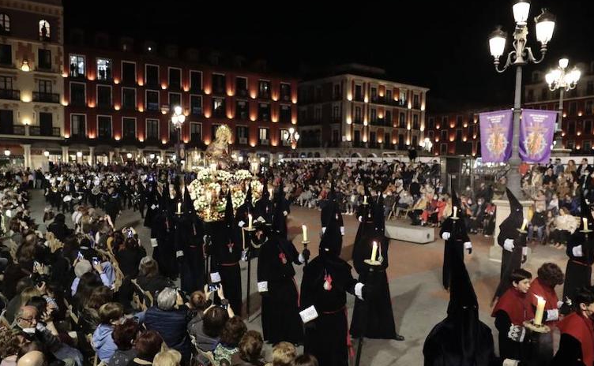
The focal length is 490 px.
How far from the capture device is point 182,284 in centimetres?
976

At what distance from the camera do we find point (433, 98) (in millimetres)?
80716

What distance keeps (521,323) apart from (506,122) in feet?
24.2

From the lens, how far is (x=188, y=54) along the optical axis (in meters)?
56.0

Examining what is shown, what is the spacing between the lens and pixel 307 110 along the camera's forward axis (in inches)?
2493

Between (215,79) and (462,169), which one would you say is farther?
(215,79)

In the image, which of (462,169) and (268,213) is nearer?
(268,213)

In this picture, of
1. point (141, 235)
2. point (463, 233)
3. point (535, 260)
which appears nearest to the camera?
point (463, 233)

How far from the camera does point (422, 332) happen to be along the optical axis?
7.52m

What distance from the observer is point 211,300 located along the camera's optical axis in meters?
6.71

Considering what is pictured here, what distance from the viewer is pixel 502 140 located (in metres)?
11.1

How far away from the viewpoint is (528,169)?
19.3 meters

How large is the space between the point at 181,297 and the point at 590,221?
6112mm

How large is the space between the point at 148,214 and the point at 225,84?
42.1m

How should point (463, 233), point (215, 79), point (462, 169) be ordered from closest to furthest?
point (463, 233), point (462, 169), point (215, 79)

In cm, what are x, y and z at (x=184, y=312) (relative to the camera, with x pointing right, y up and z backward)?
(-126, -147, -541)

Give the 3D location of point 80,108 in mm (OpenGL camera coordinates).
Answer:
(-21332, 7263, -49777)

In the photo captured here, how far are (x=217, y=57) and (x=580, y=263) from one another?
5407 cm

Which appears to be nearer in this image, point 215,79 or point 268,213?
point 268,213

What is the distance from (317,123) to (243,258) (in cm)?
5120

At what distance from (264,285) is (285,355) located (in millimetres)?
2959

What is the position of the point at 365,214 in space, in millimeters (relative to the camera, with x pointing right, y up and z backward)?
(1345, -619, -9482)

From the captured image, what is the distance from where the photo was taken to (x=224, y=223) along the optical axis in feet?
28.0
